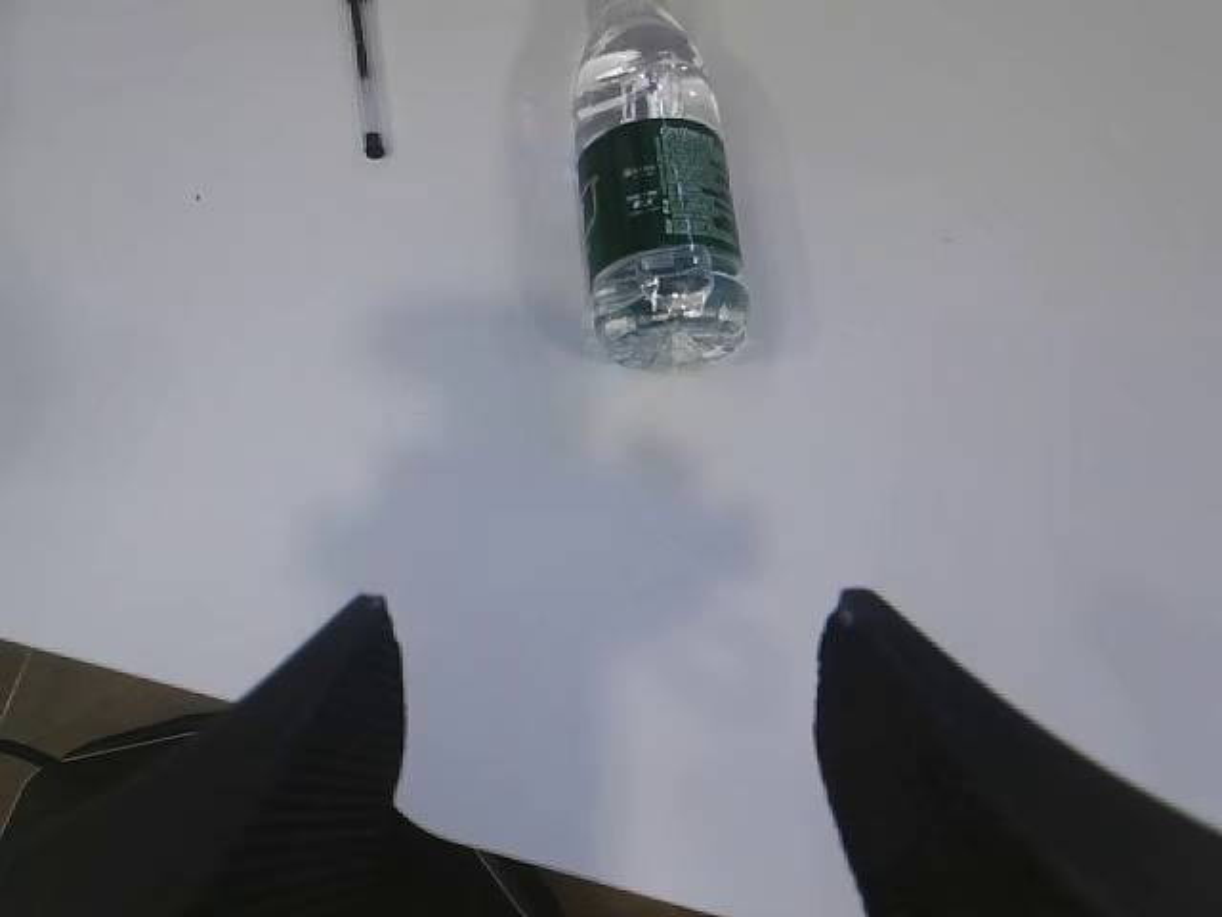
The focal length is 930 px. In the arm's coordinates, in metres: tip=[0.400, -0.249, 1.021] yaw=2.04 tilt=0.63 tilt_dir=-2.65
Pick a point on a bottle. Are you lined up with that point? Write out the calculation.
Bottle: at (653, 182)
Where the gripper would land if lowered vertically: (603, 619)
Error right in the image ~ 0.019 m
Error up in the image ~ 0.156 m
Image right, in the arm's axes = (cos(yaw), sin(yaw)) = (cos(2.04), sin(2.04)) = (-0.452, 0.892)
Image up, in the arm's axes = (-sin(yaw), cos(yaw)) = (-0.892, -0.452)
Move = error right * image right + error up * image up = 0.019 * (-0.452, 0.892) + 0.156 * (-0.892, -0.452) = (-0.148, -0.054) m
Target = tip + move = (0.400, -0.249) + (-0.148, -0.054) = (0.252, -0.303) m
Distance to move = sqrt((-0.148)**2 + (-0.054)**2) = 0.158 m
Lined up (within 0.02 m)? 0.158 >= 0.02, so no
